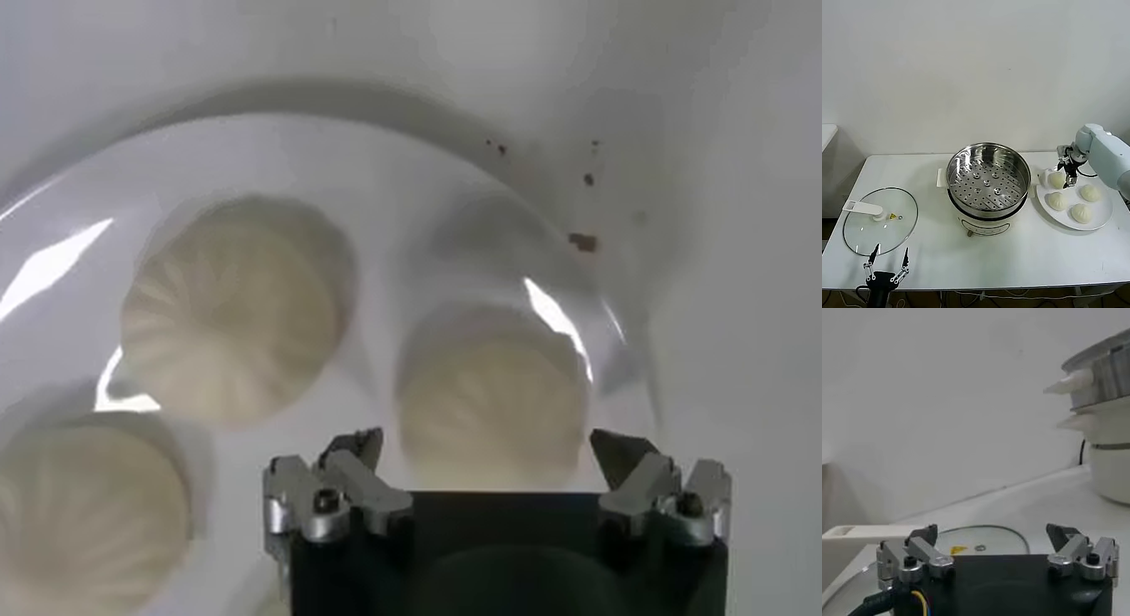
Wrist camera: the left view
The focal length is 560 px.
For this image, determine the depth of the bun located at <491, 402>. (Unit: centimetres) I'd estimate 22.3 cm.
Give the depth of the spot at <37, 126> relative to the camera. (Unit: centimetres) About 24.1 cm from the camera.
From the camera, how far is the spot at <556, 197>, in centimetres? Around 25.2 cm.
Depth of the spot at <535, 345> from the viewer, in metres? Somewhere near 0.235 m.
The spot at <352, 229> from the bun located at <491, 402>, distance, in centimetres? approx 9.1 cm
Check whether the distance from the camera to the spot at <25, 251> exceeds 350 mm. No
